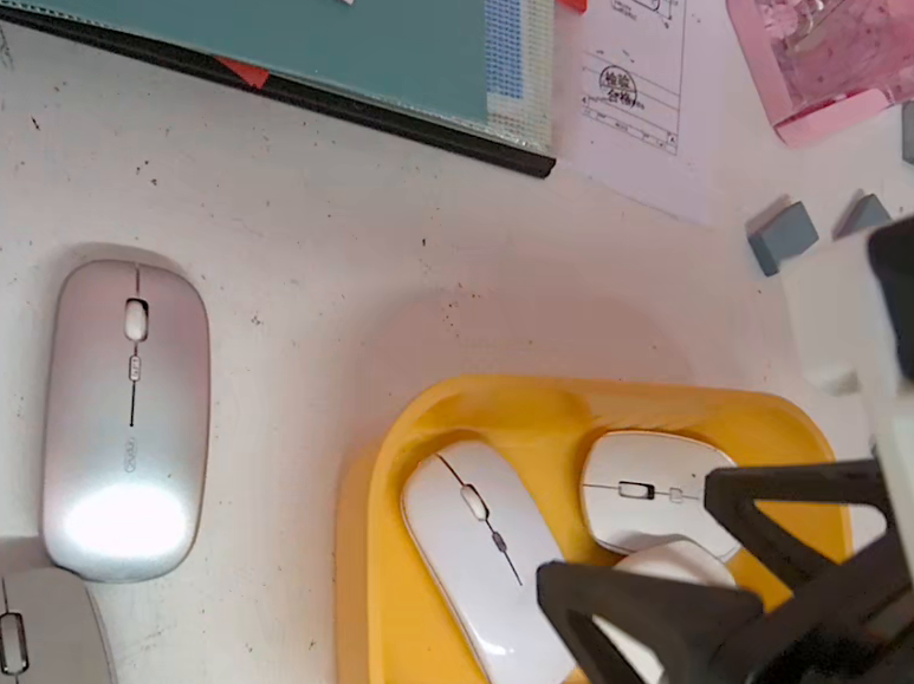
How wide do my fingers need to spread to hold the white mouse near column 467, row 505 (cm)? Return JSON.
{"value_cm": 5.4}
Give your best guess for how wide the matte mouse near column 128, row 386 is. (in cm) Return JSON.
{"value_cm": 5.5}
Looking at this photo, is the white mouse near column 467, row 505 or the matte mouse near column 128, row 386 farther from where the picture was taken? Return JSON.
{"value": "white mouse"}
The white mouse near column 467, row 505: how long (cm)? Return JSON.
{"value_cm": 10.5}
What size is the matte mouse near column 128, row 386 along its longest edge (cm)? Return JSON.
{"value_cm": 10.9}
